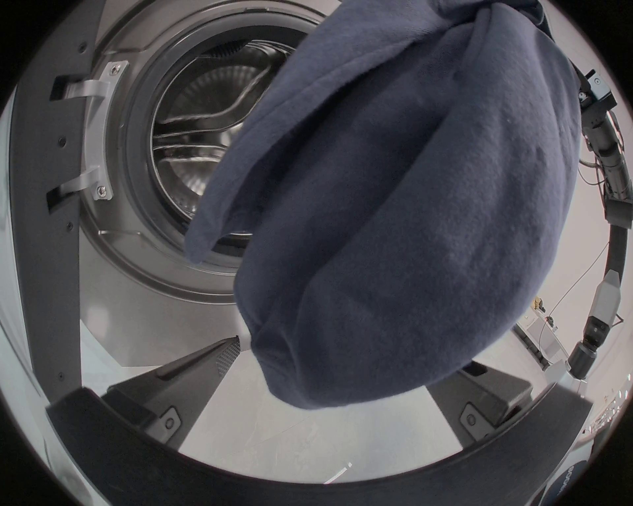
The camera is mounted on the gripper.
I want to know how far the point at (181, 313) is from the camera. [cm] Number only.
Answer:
21.6
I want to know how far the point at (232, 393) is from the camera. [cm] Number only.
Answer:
30.0
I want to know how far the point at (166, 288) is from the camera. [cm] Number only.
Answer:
18.3
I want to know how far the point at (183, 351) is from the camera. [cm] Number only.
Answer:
27.0
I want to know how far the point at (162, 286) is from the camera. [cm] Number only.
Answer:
17.8
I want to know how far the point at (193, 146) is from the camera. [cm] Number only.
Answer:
30.7
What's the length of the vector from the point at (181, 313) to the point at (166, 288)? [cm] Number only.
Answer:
5.9
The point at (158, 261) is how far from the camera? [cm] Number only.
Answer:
16.1
